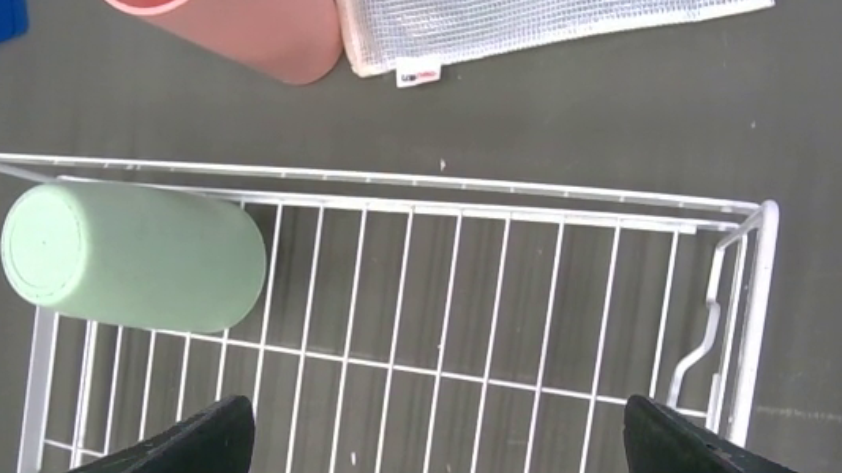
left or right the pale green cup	Left.
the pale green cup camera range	0.258 m.
